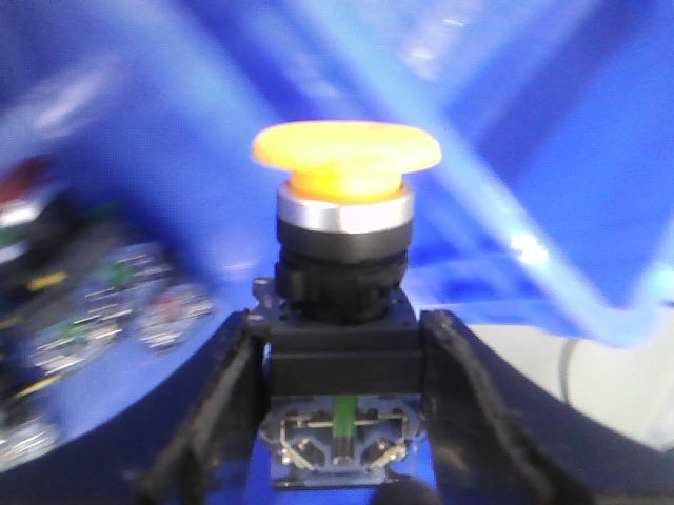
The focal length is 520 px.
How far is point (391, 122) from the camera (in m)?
0.176
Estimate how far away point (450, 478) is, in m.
0.094
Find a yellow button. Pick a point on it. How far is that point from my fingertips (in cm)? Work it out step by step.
Where the fingertips would meet: pixel (335, 379), depth ~ 11.6 cm
Yellow button: pixel (338, 160), depth ~ 9.1 cm
Forward = object depth - fingertip depth = 9.1 - 11.6 = -2.5 cm
Right of the fingertips ~ 0.1 cm
Down from the fingertips ~ -4.6 cm
Total distance = sqrt(forward**2 + right**2 + down**2) = sqrt((-2.5)**2 + 0.1**2 + (-4.6)**2) = 5.2 cm
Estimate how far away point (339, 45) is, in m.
0.170
